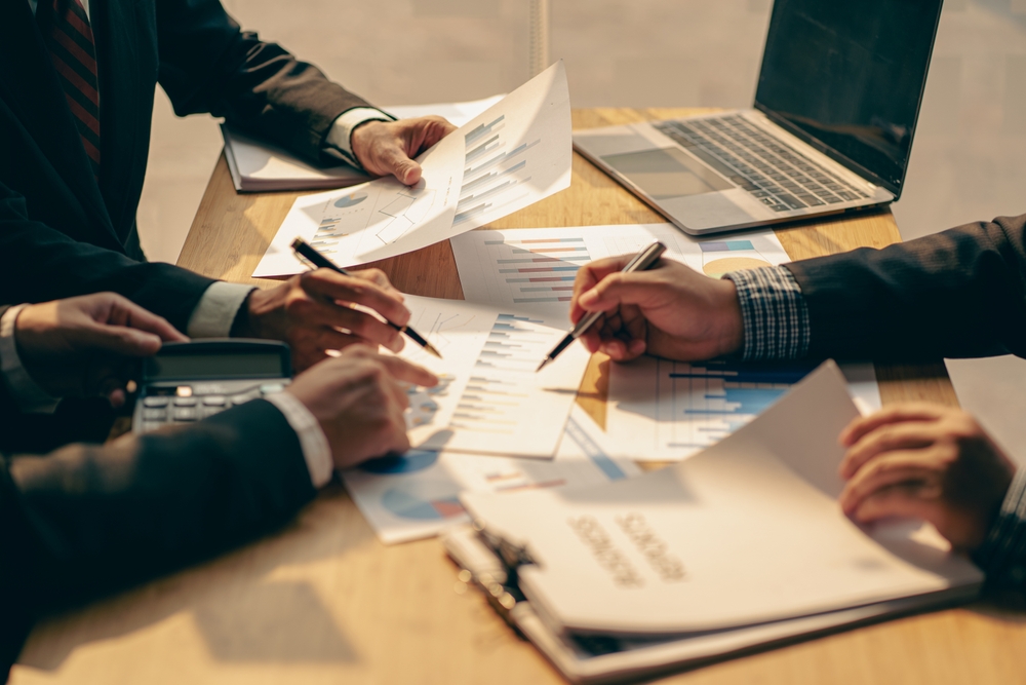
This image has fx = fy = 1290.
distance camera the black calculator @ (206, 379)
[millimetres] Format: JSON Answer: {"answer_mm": 818}
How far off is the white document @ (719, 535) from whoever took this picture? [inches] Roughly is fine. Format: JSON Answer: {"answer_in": 28}
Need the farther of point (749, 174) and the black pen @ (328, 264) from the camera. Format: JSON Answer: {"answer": "point (749, 174)"}
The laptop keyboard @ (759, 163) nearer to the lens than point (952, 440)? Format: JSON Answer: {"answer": false}
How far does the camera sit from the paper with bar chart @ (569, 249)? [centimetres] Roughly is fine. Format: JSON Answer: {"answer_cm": 104}
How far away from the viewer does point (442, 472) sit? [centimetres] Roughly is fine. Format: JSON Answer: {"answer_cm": 78}
